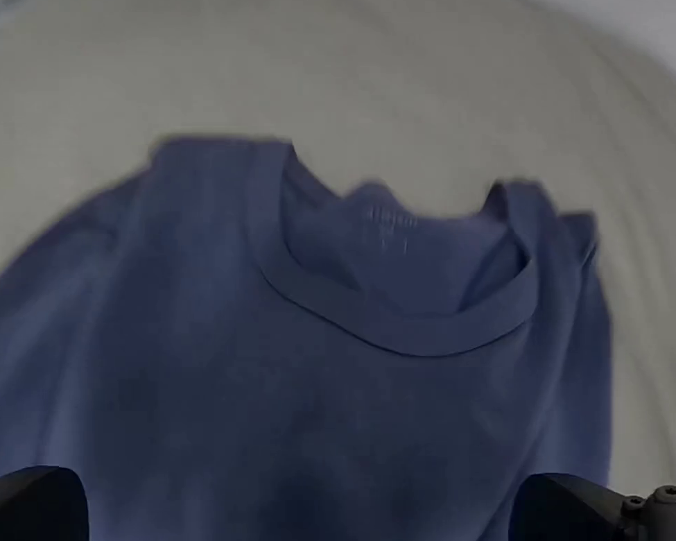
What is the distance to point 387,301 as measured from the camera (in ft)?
0.59

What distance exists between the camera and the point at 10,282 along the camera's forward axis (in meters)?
0.16

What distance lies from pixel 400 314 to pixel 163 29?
337mm

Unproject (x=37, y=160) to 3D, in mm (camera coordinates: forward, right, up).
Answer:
(209, -201, 77)

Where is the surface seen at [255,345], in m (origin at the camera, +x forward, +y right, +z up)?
(0.162, -0.034, -0.031)

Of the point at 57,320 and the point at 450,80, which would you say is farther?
the point at 450,80

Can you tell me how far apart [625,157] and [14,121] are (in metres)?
0.52

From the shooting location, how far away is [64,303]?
0.503ft

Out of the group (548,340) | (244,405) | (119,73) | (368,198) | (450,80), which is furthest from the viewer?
(450,80)

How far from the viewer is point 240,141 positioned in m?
0.23

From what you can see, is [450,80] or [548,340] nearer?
[548,340]

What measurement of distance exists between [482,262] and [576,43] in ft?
1.68

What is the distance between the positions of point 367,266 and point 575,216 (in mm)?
151

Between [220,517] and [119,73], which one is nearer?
[220,517]

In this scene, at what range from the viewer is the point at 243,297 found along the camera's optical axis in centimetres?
17.4

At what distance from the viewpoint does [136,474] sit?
121 millimetres

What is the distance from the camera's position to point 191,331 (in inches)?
6.32

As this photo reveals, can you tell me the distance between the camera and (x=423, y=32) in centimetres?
35.4

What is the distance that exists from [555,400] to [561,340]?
0.03 meters

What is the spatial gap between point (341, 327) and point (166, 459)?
0.09 meters

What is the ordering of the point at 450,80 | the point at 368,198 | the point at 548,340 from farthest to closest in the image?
the point at 450,80 → the point at 368,198 → the point at 548,340

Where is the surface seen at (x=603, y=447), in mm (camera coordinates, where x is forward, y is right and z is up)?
(159, 136, -87)

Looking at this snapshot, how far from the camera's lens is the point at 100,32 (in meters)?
0.30
